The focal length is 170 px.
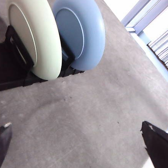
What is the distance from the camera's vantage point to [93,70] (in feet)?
1.955

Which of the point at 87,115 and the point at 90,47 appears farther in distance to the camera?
the point at 87,115

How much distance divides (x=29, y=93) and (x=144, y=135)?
32.1cm

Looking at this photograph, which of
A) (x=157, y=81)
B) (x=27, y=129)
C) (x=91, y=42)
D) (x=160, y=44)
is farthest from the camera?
(x=160, y=44)

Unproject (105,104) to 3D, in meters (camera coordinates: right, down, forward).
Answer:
(0.066, 0.063, 0.531)

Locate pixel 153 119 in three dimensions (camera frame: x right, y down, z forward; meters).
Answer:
(0.254, 0.129, 0.642)

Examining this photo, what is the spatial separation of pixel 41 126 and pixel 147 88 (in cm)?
53.2

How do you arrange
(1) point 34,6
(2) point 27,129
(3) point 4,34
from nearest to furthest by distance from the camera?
(1) point 34,6, (2) point 27,129, (3) point 4,34

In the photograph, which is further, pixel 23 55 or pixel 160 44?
pixel 160 44

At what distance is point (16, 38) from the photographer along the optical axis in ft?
1.208

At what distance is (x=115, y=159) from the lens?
43.2 centimetres

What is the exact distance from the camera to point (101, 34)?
0.365 m

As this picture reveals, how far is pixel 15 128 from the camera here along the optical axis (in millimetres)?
330

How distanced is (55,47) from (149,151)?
21.8 centimetres

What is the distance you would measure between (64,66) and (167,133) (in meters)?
0.398

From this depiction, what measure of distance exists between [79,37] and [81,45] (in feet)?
0.061

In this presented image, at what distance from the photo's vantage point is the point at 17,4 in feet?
0.979

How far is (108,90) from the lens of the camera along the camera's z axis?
0.580m

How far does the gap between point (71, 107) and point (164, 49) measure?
3.474 m

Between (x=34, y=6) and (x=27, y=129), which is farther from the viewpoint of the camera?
(x=27, y=129)

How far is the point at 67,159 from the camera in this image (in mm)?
355

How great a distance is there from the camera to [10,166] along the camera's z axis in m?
0.292

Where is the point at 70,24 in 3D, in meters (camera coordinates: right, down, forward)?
(-0.033, -0.139, 0.408)
